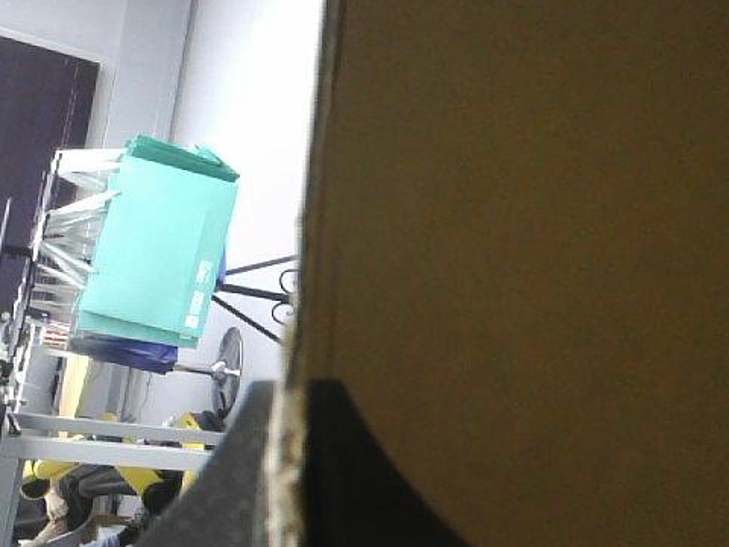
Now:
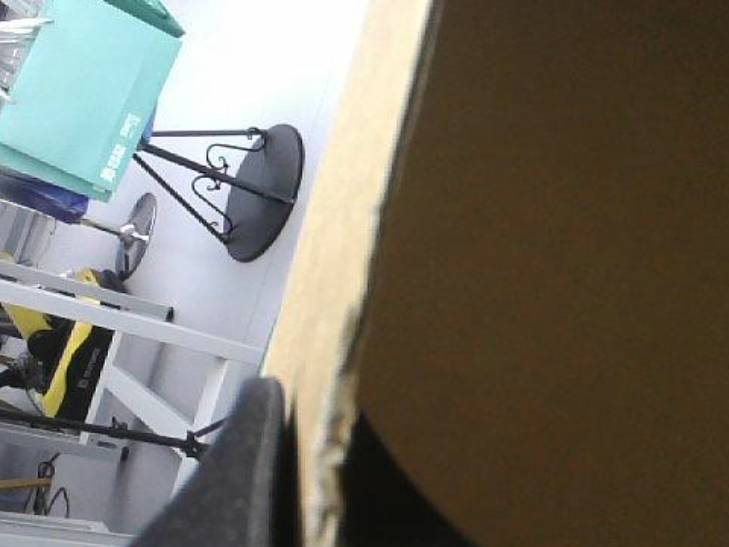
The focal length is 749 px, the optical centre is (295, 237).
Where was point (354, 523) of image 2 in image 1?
on the gripper
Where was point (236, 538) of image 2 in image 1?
on the gripper
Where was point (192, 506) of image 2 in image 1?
on the gripper
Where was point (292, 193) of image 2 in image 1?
hidden
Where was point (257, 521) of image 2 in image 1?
on the gripper
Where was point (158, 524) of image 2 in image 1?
on the gripper
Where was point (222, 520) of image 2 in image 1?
on the gripper
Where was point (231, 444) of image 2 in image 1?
on the gripper
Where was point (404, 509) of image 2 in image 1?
on the gripper
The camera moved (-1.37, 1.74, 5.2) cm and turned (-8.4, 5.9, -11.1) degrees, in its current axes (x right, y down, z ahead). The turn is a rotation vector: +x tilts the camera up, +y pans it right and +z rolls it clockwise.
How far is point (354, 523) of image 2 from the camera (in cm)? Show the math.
Same point in image 1: it moves with the camera, so can't triangulate
Estimated depth ≈ 7.7 cm
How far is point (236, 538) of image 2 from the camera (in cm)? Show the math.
Same point in image 1: it moves with the camera, so can't triangulate
Estimated depth ≈ 7.4 cm
